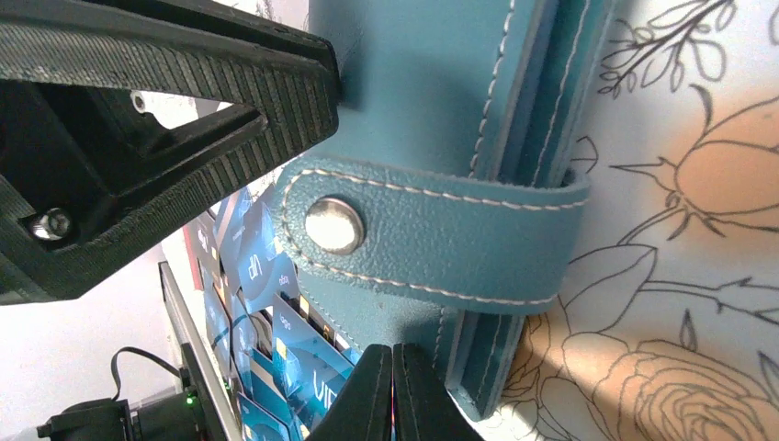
- Measure the gap from the fingertips to the strap @ x=441, y=239. Give it in centimeters. Digits only.
= 4.9
